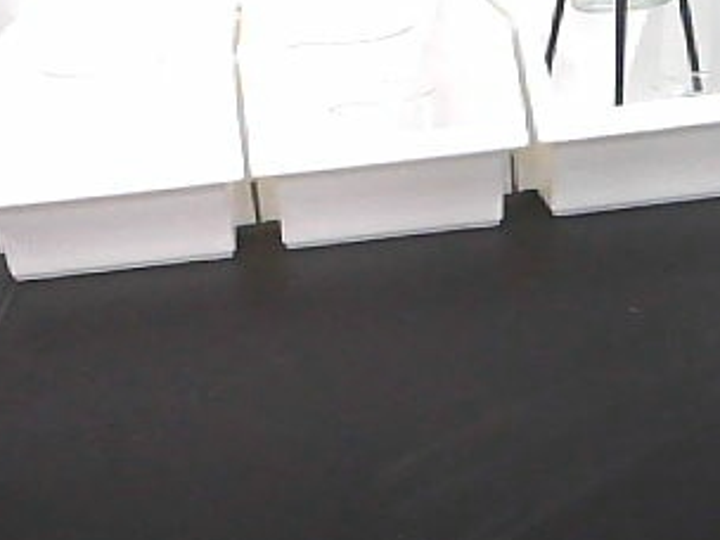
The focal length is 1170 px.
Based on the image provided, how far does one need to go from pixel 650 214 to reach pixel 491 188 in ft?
0.302

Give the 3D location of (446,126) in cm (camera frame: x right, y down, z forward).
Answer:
(4.8, -8.0, 65.7)

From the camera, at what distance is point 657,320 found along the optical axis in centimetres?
54.3

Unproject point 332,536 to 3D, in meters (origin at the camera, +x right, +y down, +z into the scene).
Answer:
(-0.010, 0.094, 0.405)

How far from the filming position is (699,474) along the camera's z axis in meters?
0.421

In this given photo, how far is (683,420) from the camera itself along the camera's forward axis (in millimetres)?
457

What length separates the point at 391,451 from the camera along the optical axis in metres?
0.453

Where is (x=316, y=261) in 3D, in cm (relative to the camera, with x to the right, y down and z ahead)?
(-2.4, -0.4, 64.6)

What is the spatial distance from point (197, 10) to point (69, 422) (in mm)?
387

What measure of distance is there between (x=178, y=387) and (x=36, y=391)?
0.217 ft

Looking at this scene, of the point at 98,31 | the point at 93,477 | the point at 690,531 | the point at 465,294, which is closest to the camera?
the point at 690,531

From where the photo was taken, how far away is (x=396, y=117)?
657mm

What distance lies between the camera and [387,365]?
1.715 ft

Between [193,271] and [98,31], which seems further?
[98,31]

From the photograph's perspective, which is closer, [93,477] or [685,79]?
[93,477]

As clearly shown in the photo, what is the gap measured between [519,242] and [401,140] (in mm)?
86

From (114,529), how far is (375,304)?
209mm

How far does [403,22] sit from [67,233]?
0.803ft

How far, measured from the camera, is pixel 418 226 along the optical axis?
667 millimetres

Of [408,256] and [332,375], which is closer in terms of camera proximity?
[332,375]

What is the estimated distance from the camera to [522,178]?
708 millimetres

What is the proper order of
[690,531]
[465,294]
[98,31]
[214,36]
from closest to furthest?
[690,531]
[465,294]
[214,36]
[98,31]

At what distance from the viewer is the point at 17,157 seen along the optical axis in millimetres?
634
